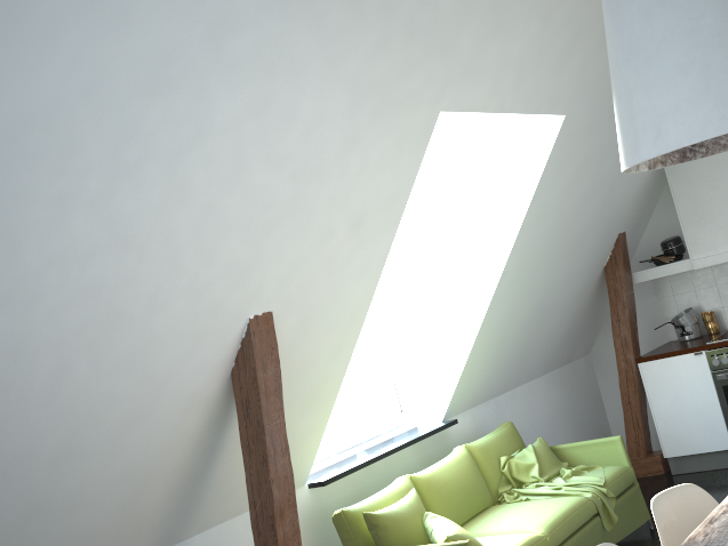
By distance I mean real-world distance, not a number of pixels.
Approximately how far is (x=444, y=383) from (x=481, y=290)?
689 mm

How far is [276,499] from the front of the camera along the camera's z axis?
436 centimetres

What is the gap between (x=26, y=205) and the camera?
121 inches

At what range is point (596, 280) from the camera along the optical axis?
785 cm

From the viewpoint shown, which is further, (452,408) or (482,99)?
(452,408)

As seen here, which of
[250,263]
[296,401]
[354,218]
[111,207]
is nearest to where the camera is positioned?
[111,207]

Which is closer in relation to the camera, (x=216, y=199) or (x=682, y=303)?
(x=216, y=199)

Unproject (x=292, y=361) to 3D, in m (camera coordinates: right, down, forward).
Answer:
(-0.34, 0.41, 4.77)

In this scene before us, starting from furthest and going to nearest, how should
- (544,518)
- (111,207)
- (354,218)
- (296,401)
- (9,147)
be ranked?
(544,518) > (296,401) > (354,218) > (111,207) > (9,147)

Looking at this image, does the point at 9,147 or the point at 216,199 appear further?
the point at 216,199

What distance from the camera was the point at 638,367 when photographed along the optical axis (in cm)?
784

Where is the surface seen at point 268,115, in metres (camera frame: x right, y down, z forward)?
(-0.36, -0.59, 3.78)

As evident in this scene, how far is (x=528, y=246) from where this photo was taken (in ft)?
21.1

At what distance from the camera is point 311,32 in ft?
12.3

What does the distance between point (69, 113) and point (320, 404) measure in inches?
100

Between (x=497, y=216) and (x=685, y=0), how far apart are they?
3.65m

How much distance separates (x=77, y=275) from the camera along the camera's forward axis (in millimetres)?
3393

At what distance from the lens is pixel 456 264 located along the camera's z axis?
21.2ft

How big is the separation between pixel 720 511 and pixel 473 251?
309 centimetres

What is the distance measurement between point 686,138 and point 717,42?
0.84 feet

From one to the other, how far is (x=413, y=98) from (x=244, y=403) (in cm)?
154

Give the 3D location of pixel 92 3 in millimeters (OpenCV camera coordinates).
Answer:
(-784, -776, 2913)

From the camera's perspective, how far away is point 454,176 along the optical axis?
6398mm
